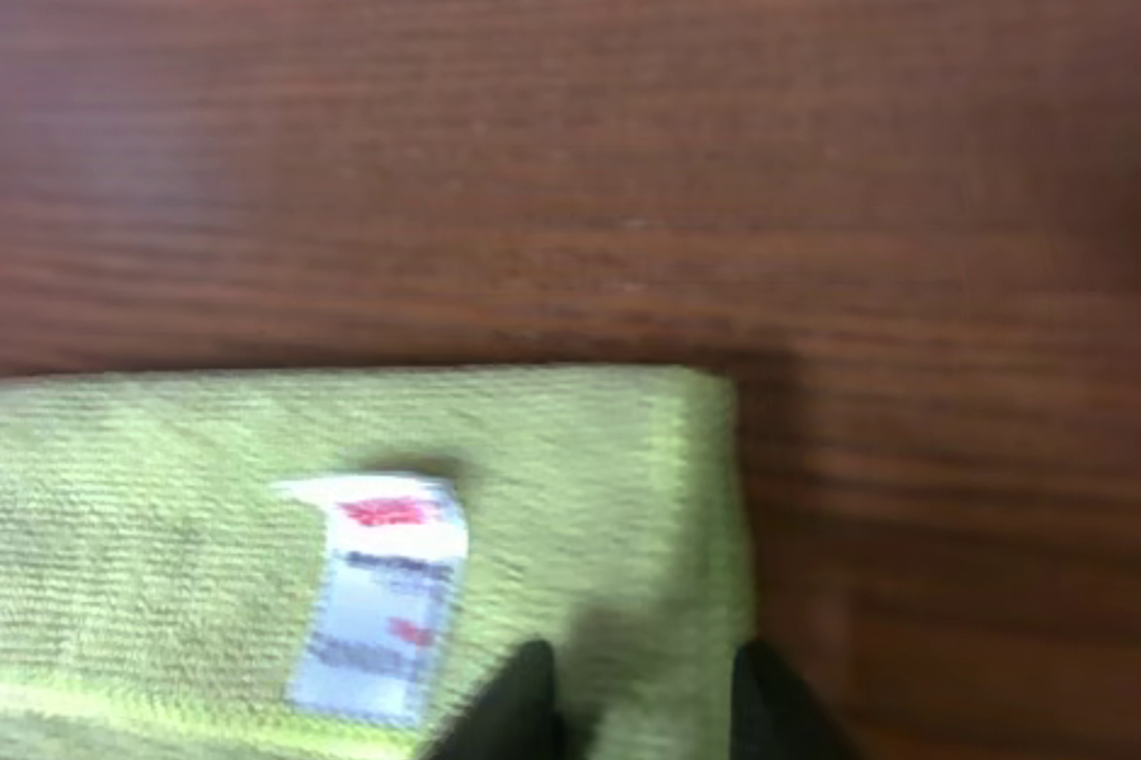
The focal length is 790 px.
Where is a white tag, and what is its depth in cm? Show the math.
Pixel: (396, 535)
Edge pixels: (370, 474), (385, 721)
Apparent size = √((385 − 370)² + (721 − 474)²) = 247 px
Real size ≈ 3.4 cm
Depth = focal length × real size ÷ apparent size = 790 × 3.4 ÷ 247 = 10.9 cm
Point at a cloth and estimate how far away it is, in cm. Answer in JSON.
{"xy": [100, 564], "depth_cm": 12.7}
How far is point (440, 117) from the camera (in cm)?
17.0
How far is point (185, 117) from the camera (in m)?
0.19
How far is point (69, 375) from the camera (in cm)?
17.4
